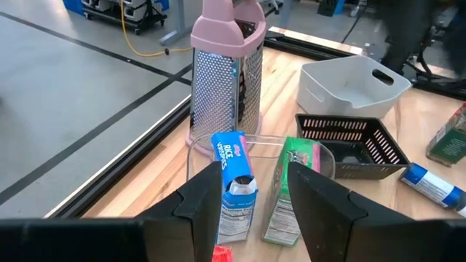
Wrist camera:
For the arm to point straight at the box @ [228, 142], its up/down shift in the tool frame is 3.7 centimetres down.
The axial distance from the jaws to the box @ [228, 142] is 12.9 centimetres.
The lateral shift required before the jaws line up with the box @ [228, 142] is 1.7 centimetres left.
